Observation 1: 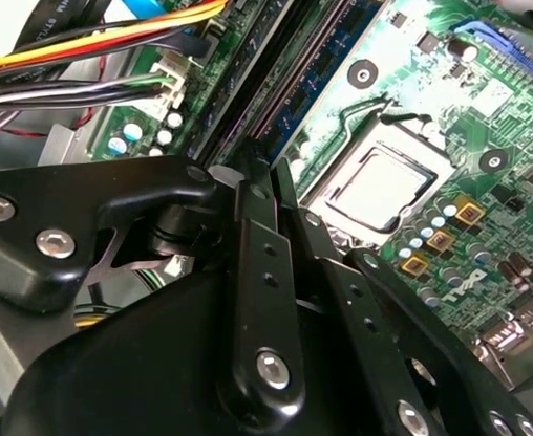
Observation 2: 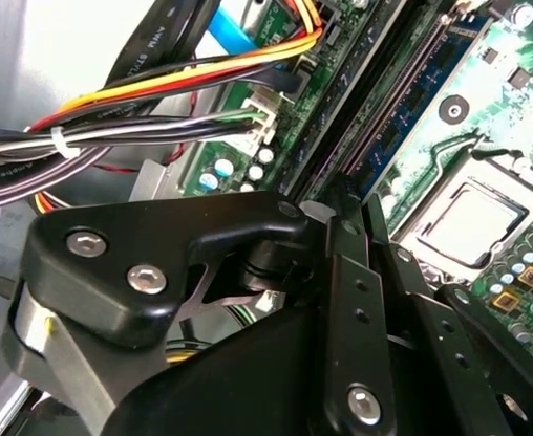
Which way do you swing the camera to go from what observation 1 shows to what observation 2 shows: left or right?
left

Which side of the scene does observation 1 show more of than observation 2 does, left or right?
right

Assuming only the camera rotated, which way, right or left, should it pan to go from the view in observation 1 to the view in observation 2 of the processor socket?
left

